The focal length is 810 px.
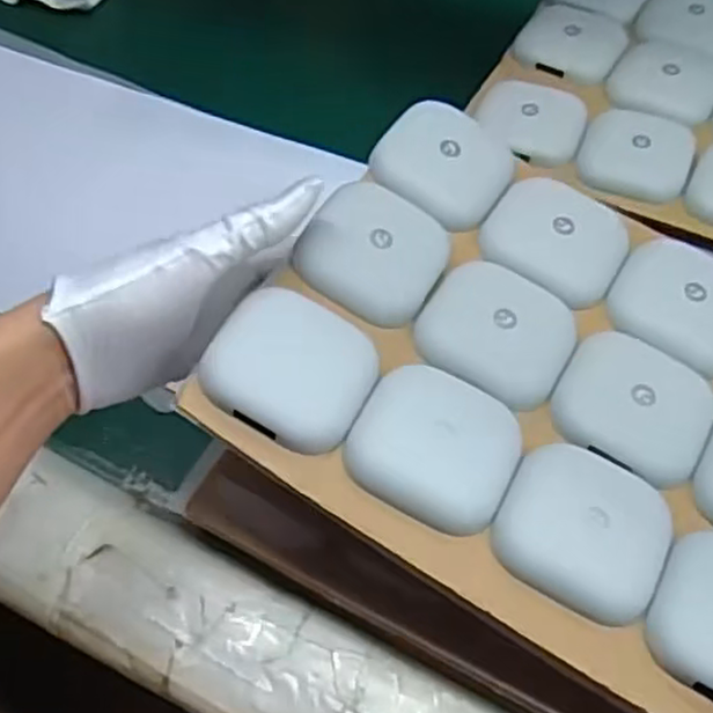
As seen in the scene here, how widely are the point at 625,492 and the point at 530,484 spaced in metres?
0.041

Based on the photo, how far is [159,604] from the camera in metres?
0.402

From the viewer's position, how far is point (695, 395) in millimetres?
358

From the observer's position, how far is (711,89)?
1.696 ft

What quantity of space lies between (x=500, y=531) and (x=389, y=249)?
0.445 feet

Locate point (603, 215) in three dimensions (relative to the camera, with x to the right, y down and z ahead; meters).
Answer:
(0.121, -0.069, 0.401)

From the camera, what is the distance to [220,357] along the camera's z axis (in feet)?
1.090

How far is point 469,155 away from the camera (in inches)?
16.03

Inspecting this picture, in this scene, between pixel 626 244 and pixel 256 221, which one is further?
pixel 626 244

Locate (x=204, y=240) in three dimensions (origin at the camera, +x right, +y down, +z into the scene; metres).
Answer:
(-0.062, -0.047, 0.329)

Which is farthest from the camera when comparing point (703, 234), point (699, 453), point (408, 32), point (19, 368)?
point (408, 32)

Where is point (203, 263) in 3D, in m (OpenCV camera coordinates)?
(-0.062, -0.037, 0.326)

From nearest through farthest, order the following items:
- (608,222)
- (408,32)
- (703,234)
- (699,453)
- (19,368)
(19,368), (699,453), (608,222), (703,234), (408,32)

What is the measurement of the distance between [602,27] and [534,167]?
134mm

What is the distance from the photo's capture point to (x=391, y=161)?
1.315 feet

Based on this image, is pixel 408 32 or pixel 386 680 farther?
pixel 408 32

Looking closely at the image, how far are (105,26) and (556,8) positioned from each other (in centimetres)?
40.1

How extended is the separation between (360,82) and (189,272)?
56.0 centimetres

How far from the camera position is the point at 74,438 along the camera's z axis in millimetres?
466

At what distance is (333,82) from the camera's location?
820 millimetres

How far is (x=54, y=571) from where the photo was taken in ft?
1.354

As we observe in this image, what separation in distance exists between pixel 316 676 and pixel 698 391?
0.219 m

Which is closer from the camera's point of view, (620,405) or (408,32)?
(620,405)
